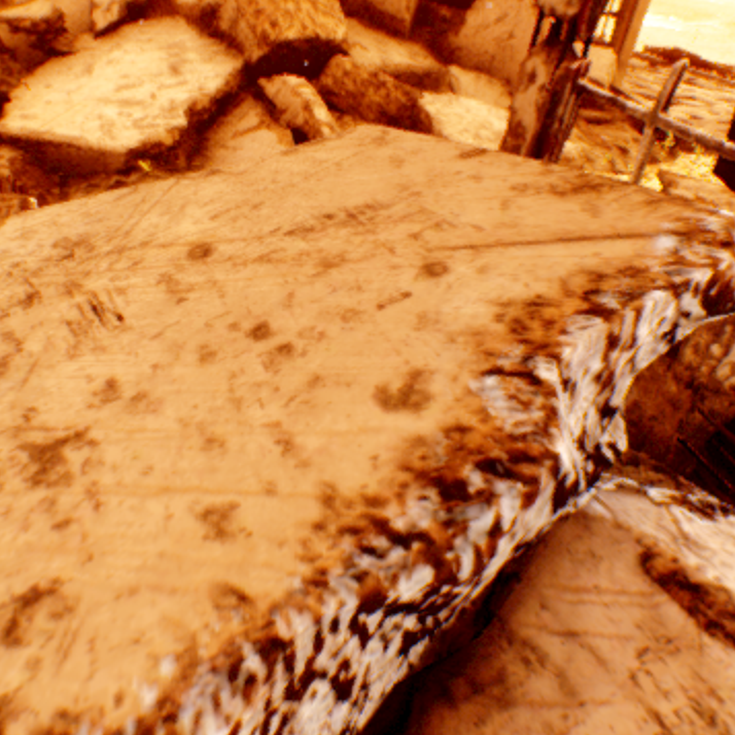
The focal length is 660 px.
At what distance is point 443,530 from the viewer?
1.22 meters

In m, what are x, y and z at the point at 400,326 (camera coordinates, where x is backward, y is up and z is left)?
(-1.65, 0.11, -0.07)

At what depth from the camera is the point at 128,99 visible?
760 cm

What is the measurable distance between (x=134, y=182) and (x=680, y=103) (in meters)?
14.4

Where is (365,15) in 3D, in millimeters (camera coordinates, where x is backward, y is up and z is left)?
(-10178, 5817, 24)

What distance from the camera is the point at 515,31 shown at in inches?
402

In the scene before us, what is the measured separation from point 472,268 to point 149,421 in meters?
0.92

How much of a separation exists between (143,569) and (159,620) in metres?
0.11

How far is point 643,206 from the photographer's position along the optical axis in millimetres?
1935

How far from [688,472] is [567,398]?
60.7 inches

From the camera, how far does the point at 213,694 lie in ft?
3.51

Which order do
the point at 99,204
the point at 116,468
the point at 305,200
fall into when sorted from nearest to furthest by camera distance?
1. the point at 116,468
2. the point at 305,200
3. the point at 99,204

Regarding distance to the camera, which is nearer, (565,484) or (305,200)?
(565,484)

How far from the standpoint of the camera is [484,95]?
1008cm

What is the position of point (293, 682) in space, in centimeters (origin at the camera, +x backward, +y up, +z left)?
(-115, -50, 13)

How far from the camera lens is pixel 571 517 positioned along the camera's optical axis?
1.89m

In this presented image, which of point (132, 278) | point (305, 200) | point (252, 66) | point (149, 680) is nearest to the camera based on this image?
point (149, 680)

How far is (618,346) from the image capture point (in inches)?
64.1

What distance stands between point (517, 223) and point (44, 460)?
1.41m

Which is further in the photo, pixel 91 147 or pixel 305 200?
pixel 91 147

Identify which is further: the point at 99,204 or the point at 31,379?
the point at 99,204

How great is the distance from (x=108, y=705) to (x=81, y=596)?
200mm

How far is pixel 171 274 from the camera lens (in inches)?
77.1
